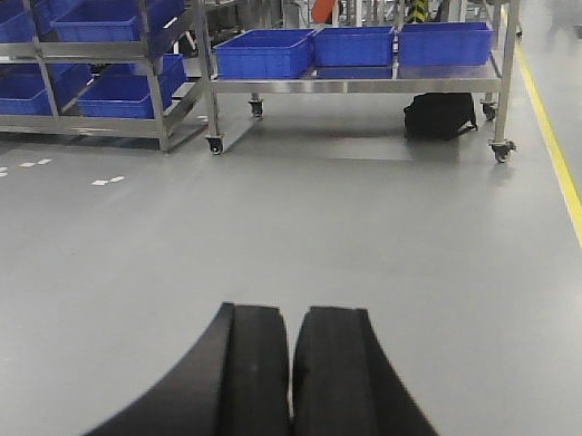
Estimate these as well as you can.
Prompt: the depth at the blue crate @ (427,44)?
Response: 2.693 m, roughly.

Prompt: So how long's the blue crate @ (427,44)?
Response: Around 0.416 m long.

